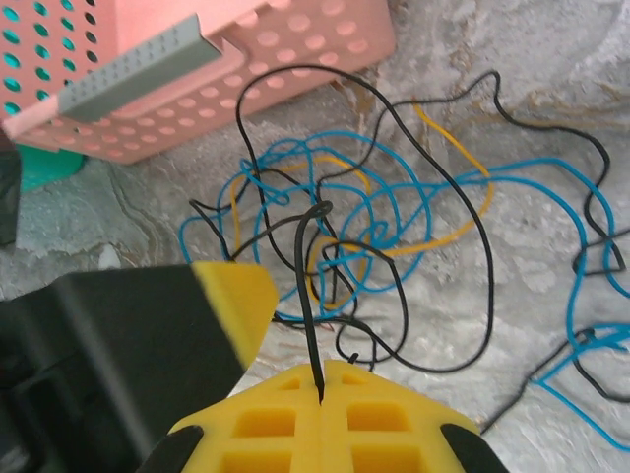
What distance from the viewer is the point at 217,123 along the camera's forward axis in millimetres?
224

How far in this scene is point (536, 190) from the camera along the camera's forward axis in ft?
0.520

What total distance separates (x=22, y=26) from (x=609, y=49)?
30.0cm

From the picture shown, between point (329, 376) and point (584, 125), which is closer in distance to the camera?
point (329, 376)

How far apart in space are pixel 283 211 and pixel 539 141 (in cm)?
12.5

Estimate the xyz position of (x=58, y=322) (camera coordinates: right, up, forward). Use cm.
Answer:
(-6.7, -2.2, 9.9)

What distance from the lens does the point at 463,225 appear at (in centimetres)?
16.9

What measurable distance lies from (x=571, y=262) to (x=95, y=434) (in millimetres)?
171

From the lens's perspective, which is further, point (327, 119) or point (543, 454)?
point (327, 119)

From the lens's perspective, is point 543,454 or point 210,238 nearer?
point 543,454

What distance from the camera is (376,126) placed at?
0.628 feet

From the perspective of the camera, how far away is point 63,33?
0.243 m

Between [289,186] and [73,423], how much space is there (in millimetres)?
143

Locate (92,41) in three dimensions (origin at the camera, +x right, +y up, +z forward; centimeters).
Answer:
(-15.7, 13.6, 26.5)

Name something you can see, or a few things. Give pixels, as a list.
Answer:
- black cable [303, 297]

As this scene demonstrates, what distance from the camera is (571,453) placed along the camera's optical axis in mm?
144

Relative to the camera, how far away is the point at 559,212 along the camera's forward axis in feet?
0.505

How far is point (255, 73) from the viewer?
0.587 feet
